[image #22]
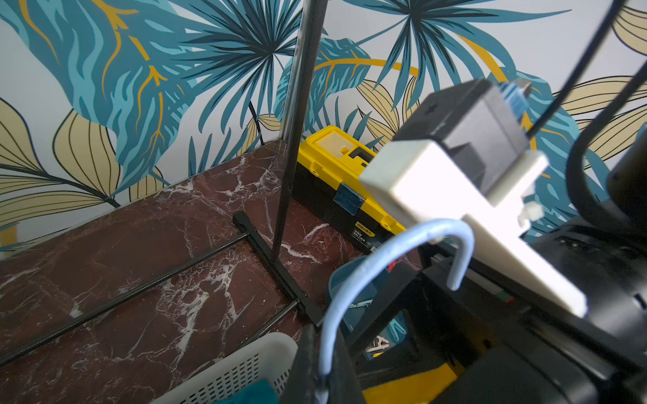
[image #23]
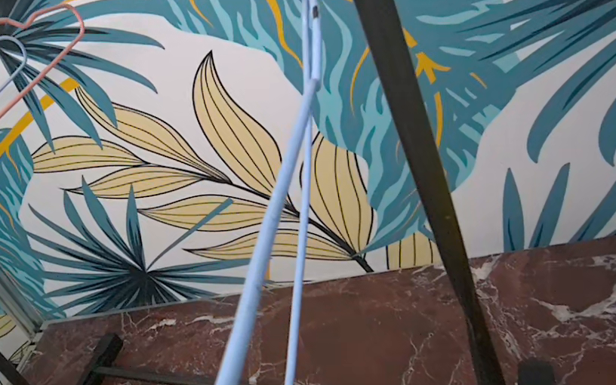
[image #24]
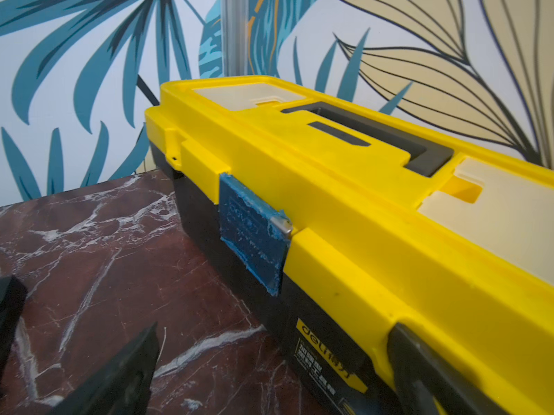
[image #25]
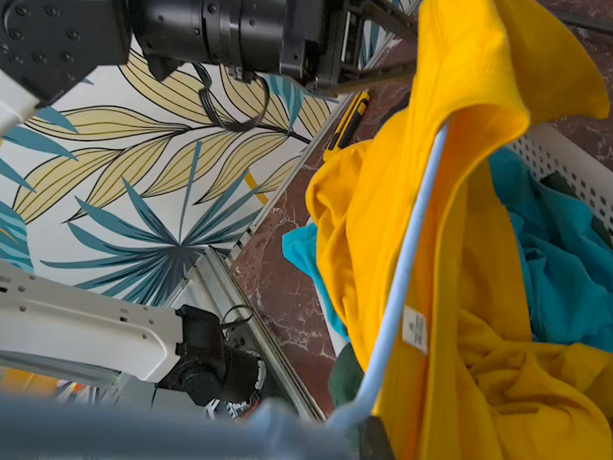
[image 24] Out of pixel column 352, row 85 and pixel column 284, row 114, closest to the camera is pixel column 284, row 114.
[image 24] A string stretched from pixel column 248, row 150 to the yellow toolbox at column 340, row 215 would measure 2.5 inches.
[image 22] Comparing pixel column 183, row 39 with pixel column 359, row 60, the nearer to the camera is pixel column 183, row 39.
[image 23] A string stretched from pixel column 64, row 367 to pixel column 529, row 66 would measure 29.9 inches.
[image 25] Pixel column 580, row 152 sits 11.6 inches from the camera.
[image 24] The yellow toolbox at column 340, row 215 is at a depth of 3.9 inches.
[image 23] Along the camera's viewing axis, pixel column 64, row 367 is 30.6 inches out.
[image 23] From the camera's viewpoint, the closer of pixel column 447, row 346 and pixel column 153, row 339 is pixel column 447, row 346.
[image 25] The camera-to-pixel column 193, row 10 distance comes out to 9.9 inches.
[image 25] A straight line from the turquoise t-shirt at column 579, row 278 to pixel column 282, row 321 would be 16.3 inches long.
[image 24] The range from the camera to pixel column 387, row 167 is 4.9 inches.
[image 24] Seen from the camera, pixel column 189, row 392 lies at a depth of 7.6 inches.
